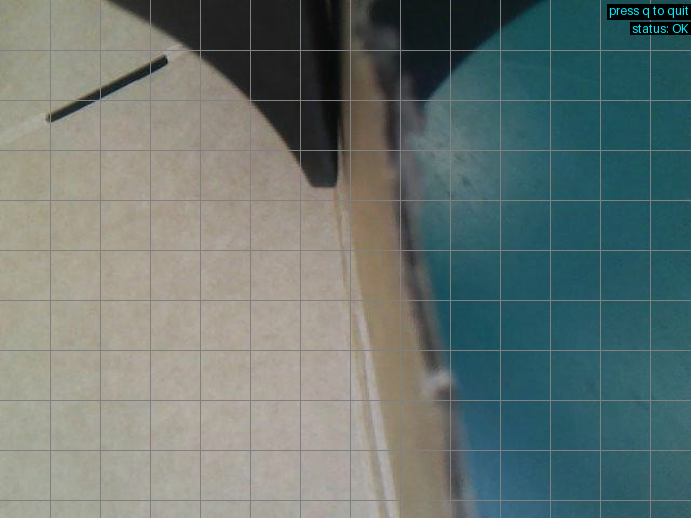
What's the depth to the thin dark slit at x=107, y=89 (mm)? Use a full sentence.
The camera sees the thin dark slit at x=107, y=89 at a depth of 239 mm.
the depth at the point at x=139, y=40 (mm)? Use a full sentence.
The camera is separated from the point at x=139, y=40 by 243 mm.
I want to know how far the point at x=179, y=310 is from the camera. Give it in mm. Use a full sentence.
From the viewpoint of this photo, the point at x=179, y=310 is 225 mm away.
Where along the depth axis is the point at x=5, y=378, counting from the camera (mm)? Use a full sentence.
By my estimate, the point at x=5, y=378 is 217 mm from the camera.
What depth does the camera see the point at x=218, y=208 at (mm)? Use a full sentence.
From the lens, the point at x=218, y=208 is about 233 mm away.
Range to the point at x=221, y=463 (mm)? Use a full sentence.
The distance from the camera to the point at x=221, y=463 comes out to 215 mm.
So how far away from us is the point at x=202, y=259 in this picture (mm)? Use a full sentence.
The point at x=202, y=259 lies at roughly 229 mm from the camera.
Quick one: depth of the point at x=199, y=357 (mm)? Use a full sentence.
The estimated depth of the point at x=199, y=357 from the camera is 222 mm.
